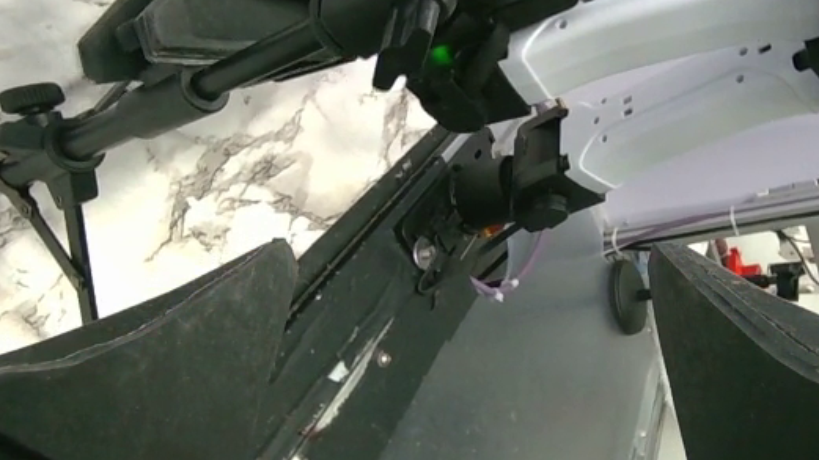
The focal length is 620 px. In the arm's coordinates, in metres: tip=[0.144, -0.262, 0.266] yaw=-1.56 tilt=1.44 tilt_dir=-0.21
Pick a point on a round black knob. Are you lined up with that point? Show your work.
Round black knob: at (41, 96)
Where the gripper would land if lowered vertically: (6, 353)
Offset right in the image ≈ -0.032 m (as if seen from straight overhead; perspective puts the point's pixel right of the landing spot)
Offset up in the image ≈ 0.103 m
Image right, in the arm's axes = (cos(yaw), sin(yaw)) = (cos(-1.56), sin(-1.56)) = (0.011, -1.000)
Image up, in the arm's axes = (-sin(yaw), cos(yaw)) = (1.000, 0.011)
Move = offset right × image right + offset up × image up = -0.032 × (0.011, -1.000) + 0.103 × (1.000, 0.011) = (0.103, 0.033) m
Target = tip + move = (0.144, -0.262) + (0.103, 0.033) = (0.247, -0.229) m
Length of the move = √(0.103² + 0.033²) = 0.108 m
Lined up (within 0.02 m)? 0.108 ≥ 0.02, so no
